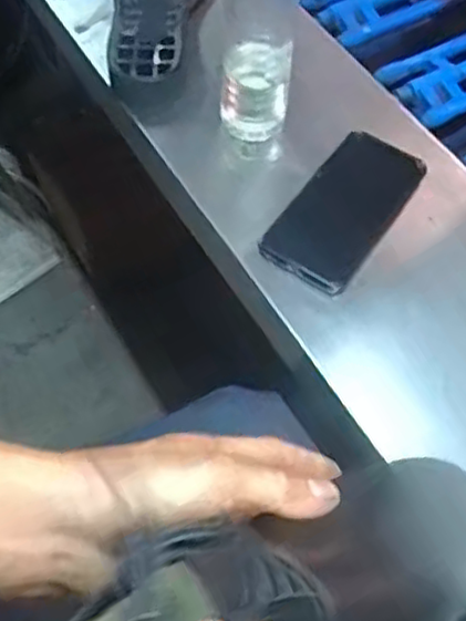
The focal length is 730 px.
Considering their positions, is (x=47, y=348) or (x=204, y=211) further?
(x=47, y=348)

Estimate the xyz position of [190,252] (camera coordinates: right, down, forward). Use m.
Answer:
(-0.090, -0.124, 1.567)

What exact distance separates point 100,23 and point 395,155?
0.349 metres

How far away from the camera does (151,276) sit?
159.8 centimetres

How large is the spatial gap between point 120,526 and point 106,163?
1.372m

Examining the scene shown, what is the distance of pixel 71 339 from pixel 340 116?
0.931 meters

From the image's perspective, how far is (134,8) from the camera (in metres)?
0.766

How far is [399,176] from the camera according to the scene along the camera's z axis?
652 millimetres

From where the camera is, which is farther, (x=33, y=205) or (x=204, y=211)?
(x=33, y=205)

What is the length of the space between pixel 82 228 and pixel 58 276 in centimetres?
13.3

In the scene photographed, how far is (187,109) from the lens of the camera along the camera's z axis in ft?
2.285

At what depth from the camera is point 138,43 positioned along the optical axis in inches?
28.53

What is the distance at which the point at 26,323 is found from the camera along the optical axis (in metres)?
1.507

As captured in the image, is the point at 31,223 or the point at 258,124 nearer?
the point at 258,124

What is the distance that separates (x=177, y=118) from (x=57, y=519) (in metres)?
0.487

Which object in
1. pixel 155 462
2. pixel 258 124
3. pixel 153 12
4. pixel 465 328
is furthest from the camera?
pixel 153 12

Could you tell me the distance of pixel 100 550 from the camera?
301 mm

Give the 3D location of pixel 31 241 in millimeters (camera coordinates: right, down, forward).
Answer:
(-448, -153, 1627)

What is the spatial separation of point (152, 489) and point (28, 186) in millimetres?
1471

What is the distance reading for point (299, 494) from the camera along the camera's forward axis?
0.324m

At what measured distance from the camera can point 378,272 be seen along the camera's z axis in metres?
0.610

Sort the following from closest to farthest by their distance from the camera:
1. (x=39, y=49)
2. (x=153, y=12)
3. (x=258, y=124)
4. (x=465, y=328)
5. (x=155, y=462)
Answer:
(x=155, y=462) → (x=465, y=328) → (x=258, y=124) → (x=153, y=12) → (x=39, y=49)

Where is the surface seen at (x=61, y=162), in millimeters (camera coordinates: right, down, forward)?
(-385, -333, 1632)
